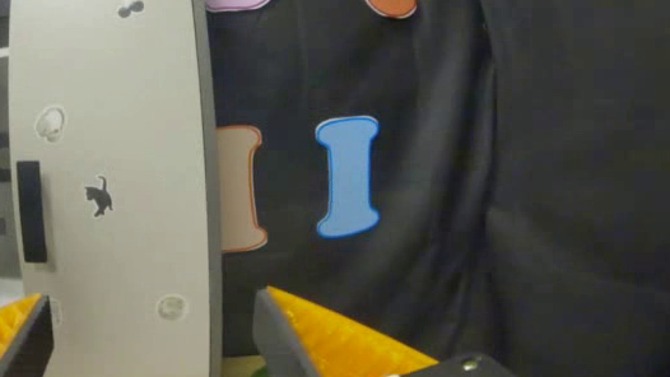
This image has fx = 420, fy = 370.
[request] distance from camera to the dark handle located at column 29, row 212? Tell me briefly.
[reply] 41 cm or so.
[request] depth from camera for the point at column 413, row 70
Answer in a sentence.
[reply] That's 103 cm.
[request] Relative to the camera, is the point at column 307, row 172 farther off than the point at column 106, row 80? Answer yes or no.
[reply] Yes.
[request] From where this photo was taken, how far away is the point at column 441, row 287? Answer in a sentence.
[reply] It's about 114 cm away.
[request] Looking at this photo, what's the depth of the point at column 182, row 247? Answer in a sentence.
[reply] The point at column 182, row 247 sits about 50 cm away.
